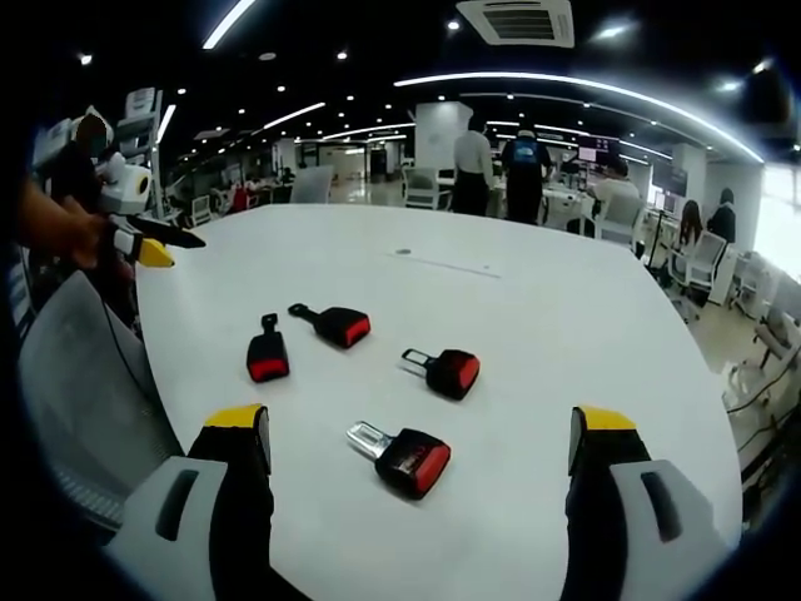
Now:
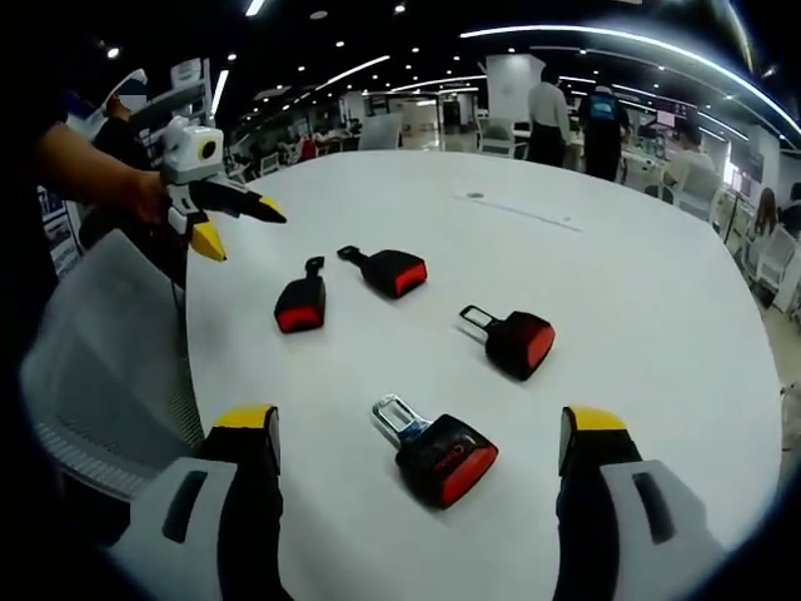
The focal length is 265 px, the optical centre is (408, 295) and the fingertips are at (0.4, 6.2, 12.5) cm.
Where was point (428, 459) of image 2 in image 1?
[400, 462]
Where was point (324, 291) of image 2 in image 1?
[285, 344]
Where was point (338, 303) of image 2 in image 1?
[297, 355]
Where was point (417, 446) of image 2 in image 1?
[388, 454]
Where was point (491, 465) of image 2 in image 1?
[448, 460]
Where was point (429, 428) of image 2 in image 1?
[395, 440]
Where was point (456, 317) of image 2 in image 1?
[398, 359]
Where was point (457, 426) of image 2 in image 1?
[416, 434]
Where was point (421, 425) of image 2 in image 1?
[387, 439]
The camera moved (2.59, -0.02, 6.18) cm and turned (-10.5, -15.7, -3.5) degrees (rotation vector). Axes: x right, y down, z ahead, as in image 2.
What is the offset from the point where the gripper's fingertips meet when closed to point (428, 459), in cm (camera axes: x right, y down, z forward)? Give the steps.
In image 1: (400, 462)
Lens distortion: too large to triangulate
Estimated depth ≈ 13.1 cm
Right of the camera ≈ 1.2 cm
Down from the camera ≈ 9.5 cm
From the fingertips = (right, down, depth) - fingertips = (1.2, 9.5, 13.1) - (0.4, 6.2, 12.5) = (0.8, 3.3, 0.6) cm
Is that point where the fingertips would close? no
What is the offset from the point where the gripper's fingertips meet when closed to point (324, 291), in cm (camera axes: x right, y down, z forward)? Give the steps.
In image 1: (285, 344)
Lens distortion: too large to triangulate
Estimated depth ≈ 31.3 cm
Right of the camera ≈ -10.2 cm
Down from the camera ≈ -0.5 cm
From the fingertips = (right, down, depth) - fingertips = (-10.2, -0.5, 31.3) - (0.4, 6.2, 12.5) = (-10.6, -6.7, 18.8) cm
Is that point where the fingertips would close? no
